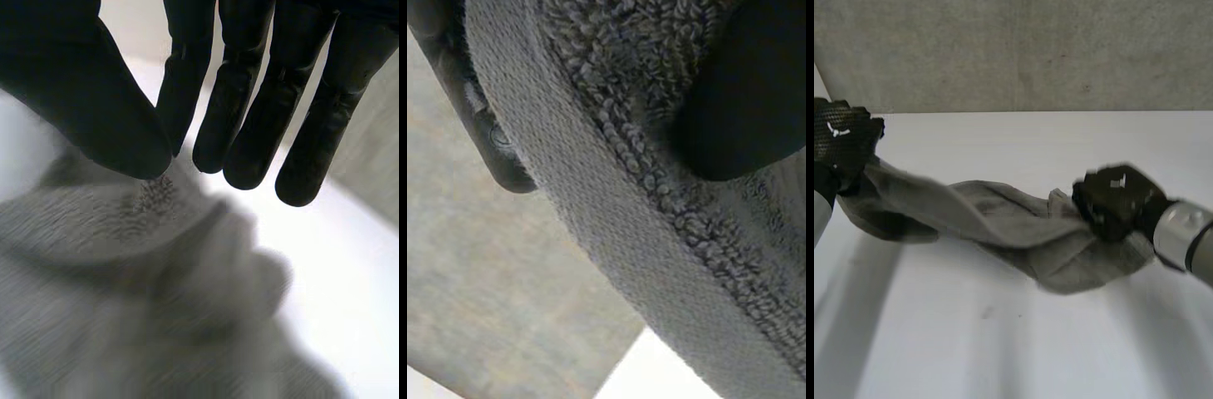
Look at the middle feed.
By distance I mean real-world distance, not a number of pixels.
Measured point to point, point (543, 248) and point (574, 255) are 4.4 cm apart.
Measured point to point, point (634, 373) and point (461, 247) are 28.8 cm apart.
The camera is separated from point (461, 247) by 68.7 cm.
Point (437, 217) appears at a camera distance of 68.0 cm.
